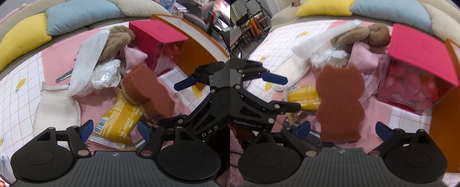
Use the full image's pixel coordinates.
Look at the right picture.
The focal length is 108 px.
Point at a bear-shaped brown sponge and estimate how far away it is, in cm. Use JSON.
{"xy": [339, 100], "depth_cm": 15.5}
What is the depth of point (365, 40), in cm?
16.6
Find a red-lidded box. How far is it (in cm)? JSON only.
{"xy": [421, 57], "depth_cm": 10.7}
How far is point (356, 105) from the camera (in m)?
0.158
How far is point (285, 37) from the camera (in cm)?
42.2
